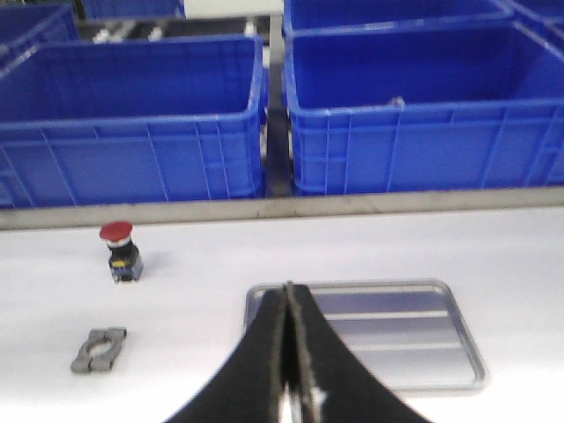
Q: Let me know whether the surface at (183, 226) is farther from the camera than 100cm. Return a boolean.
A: False
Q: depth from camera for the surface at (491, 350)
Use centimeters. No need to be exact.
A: Around 44cm
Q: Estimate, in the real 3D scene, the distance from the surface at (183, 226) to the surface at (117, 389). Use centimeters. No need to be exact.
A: Around 27cm
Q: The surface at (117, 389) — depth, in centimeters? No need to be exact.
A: Around 42cm
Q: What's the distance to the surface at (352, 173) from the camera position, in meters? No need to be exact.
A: Around 0.62m
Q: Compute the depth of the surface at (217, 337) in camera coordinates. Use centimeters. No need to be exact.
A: Around 47cm
